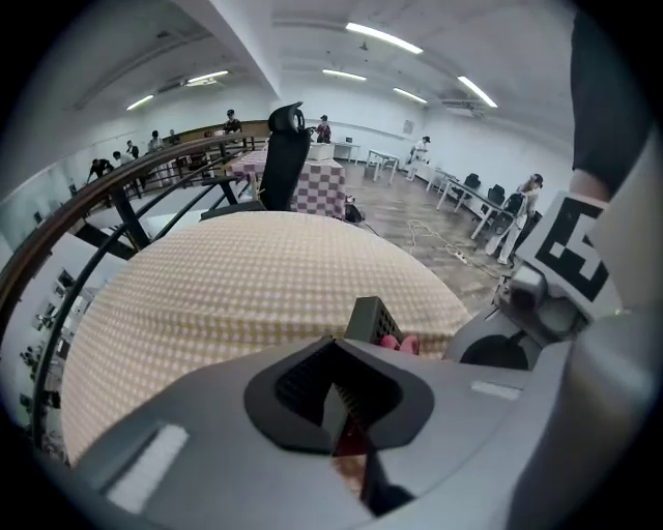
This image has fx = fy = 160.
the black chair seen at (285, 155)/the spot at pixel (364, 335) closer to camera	the spot at pixel (364, 335)
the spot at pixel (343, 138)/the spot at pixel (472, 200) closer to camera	the spot at pixel (472, 200)
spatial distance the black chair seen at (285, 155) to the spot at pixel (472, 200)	6.44 metres
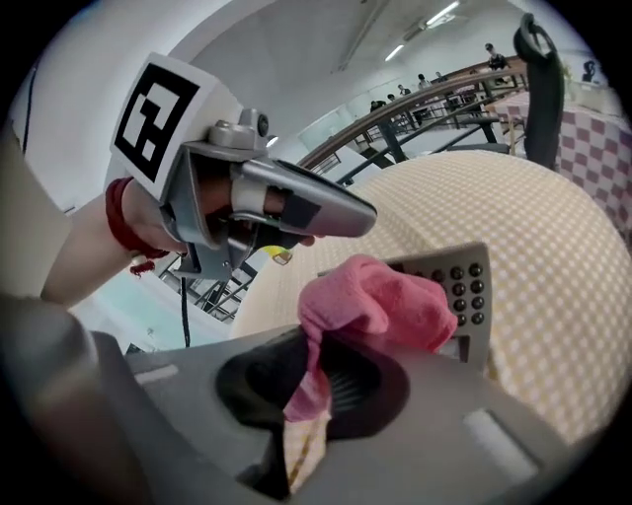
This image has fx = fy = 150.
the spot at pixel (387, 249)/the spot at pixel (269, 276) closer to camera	the spot at pixel (387, 249)
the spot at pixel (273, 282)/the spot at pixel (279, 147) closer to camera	the spot at pixel (273, 282)
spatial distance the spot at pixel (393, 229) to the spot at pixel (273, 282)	0.45 metres
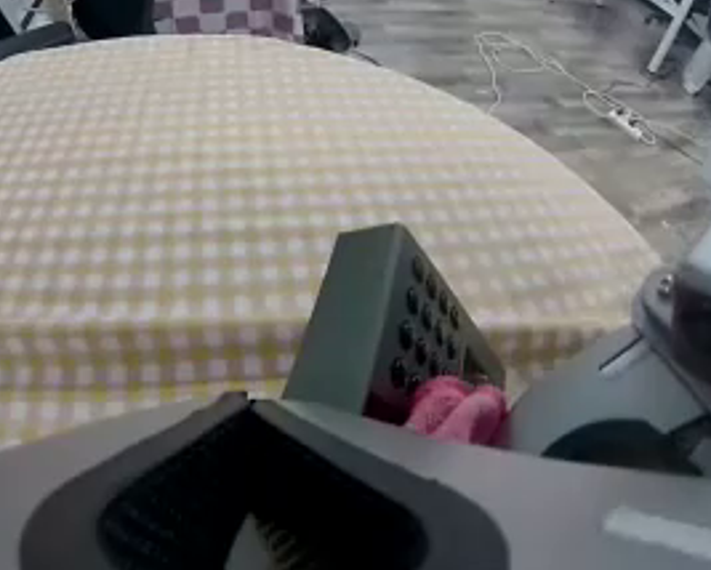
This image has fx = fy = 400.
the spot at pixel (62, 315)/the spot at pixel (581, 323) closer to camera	the spot at pixel (62, 315)
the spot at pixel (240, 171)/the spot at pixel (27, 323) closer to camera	the spot at pixel (27, 323)
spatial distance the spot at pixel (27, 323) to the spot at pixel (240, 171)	0.20 metres
